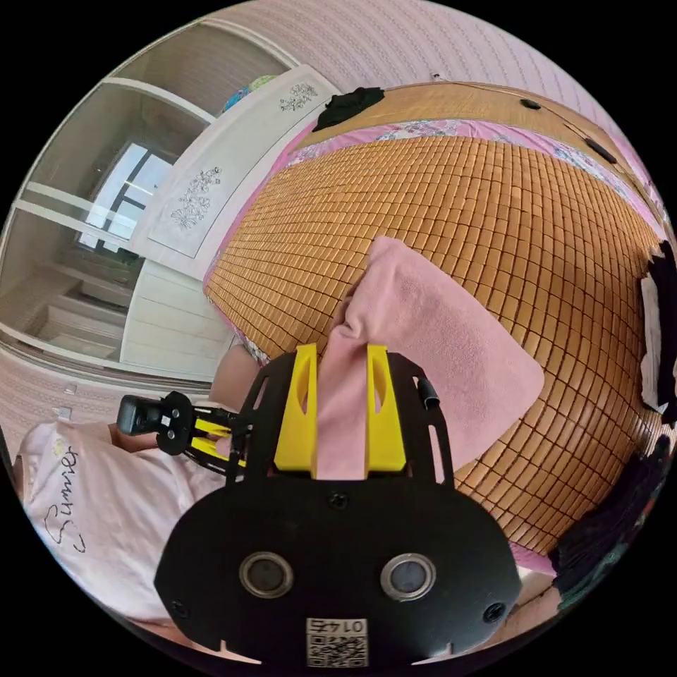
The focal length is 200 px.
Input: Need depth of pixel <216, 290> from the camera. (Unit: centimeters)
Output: From the lens, pixel <216, 290> is about 88.9 cm away.
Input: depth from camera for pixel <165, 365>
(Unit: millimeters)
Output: The depth of pixel <165, 365> is 1309 mm.
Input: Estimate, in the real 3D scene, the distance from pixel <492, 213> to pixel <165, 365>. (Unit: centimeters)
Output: The direct distance between pixel <492, 213> and pixel <165, 365> works out to 213.2 cm.
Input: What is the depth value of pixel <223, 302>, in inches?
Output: The estimated depth of pixel <223, 302> from the camera is 31.1 in.
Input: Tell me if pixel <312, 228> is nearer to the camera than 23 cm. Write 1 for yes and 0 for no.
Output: 0
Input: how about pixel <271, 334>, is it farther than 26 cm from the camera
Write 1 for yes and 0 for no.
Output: 1
